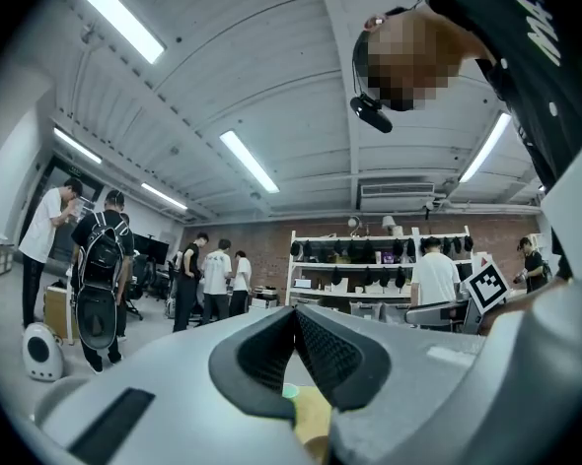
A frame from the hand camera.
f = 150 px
| the surface at (258, 214) / the surface at (273, 296) distance | 2.1 meters |
| the surface at (158, 241) distance to camera | 4.0 meters |
| extra depth of the surface at (258, 214) over the surface at (376, 256) | 1.8 meters |
| Distance (the surface at (327, 165), the surface at (158, 241)) | 5.4 meters |
